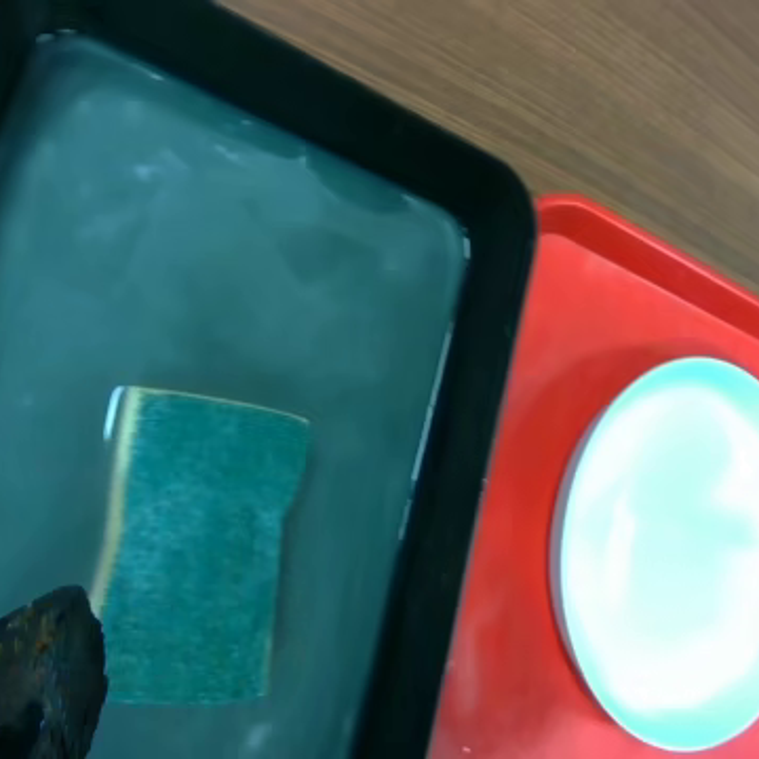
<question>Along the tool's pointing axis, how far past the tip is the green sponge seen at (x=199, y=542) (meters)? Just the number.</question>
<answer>0.091</answer>
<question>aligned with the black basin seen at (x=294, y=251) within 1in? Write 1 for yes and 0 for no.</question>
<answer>0</answer>
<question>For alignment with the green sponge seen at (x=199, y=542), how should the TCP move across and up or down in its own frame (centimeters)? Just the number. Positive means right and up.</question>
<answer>[-7.2, -6.1]</answer>
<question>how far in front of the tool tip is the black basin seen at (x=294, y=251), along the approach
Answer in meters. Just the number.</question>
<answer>0.178</answer>
